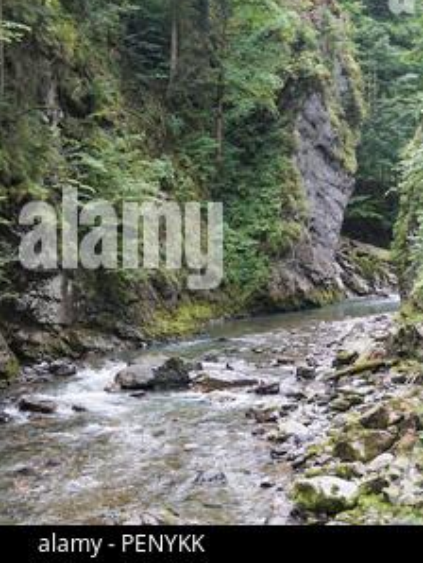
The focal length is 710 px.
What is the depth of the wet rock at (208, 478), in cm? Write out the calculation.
Edge pixels: (194, 478), (226, 476)
True size ≈ 39.2 cm
Apparent size = sqrt((226 - 194)^2 + (478 - 476)^2) = 32 px
Depth = focal length * true size / apparent size = 710 * 39.2 / 32 = 869.8 cm
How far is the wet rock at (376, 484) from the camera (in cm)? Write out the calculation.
Edge pixels: (360, 486), (389, 483)
True size ≈ 29.4 cm
Apparent size = sqrt((389 - 360)^2 + (486 - 483)^2) = 29 px
Depth = focal length * true size / apparent size = 710 * 29.4 / 29 = 719.8 cm
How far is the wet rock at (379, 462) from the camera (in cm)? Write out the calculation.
Edge pixels: (365, 470), (394, 456)
True size ≈ 35.8 cm
Apparent size = sqrt((394 - 365)^2 + (470 - 456)^2) = 32 px
Depth = focal length * true size / apparent size = 710 * 35.8 / 32 = 794.3 cm
